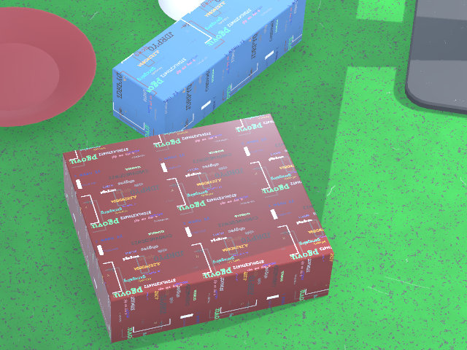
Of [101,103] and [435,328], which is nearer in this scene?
[435,328]

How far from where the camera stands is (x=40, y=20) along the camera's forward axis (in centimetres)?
158.9

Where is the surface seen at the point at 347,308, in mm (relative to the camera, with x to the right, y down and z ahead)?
(103, 120, 1377)

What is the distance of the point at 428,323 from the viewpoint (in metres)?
1.370

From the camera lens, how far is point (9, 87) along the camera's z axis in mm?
1538

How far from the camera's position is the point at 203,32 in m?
1.516

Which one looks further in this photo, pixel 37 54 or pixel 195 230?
pixel 37 54

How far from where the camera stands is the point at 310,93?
1559 mm

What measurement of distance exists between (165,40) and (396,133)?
0.248 metres

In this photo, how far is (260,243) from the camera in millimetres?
1344

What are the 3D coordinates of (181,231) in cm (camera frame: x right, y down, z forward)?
(-4.6, 5.0, 134.9)

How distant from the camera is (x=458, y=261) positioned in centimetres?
142.0

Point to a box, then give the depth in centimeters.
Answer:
[202,62], 148.7 centimeters

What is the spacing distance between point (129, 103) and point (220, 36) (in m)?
0.113

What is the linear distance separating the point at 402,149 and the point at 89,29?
35.5 centimetres

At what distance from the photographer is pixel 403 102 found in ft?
5.110

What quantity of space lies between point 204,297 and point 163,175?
0.423ft

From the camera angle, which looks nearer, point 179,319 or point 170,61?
point 179,319
